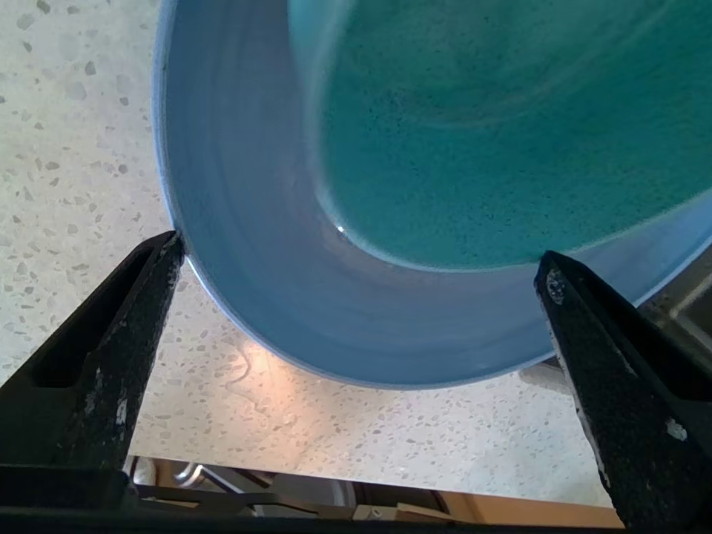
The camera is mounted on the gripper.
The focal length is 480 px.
the blue plate located at <254, 222> distance to camera	16 centimeters
the surface at <285, 311> camera range	17 centimeters
the surface at <39, 293> observed depth	16 centimeters
nearer to lens (the surface at <256, 285> / the surface at <271, 58>)	The surface at <271, 58>
